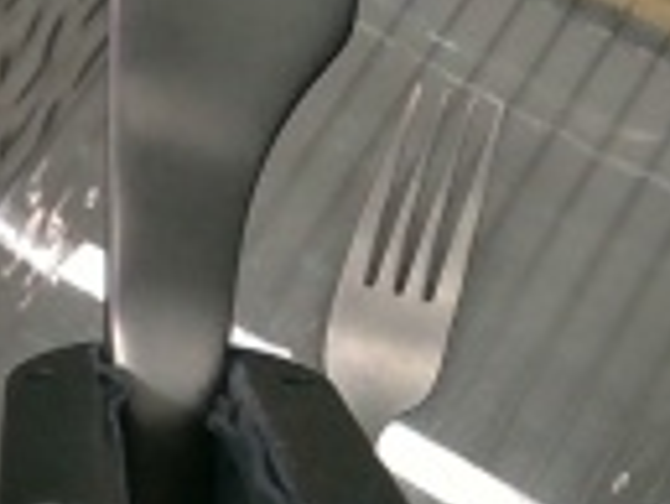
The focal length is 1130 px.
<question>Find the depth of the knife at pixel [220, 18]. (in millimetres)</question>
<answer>87 mm</answer>
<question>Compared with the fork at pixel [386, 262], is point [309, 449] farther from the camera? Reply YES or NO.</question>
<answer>NO</answer>
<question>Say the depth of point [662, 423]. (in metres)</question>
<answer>0.24 m</answer>
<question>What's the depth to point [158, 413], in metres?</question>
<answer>0.09 m</answer>
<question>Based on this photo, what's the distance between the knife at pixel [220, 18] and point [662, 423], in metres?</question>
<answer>0.17 m</answer>
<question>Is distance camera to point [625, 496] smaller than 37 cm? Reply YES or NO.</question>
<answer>YES</answer>
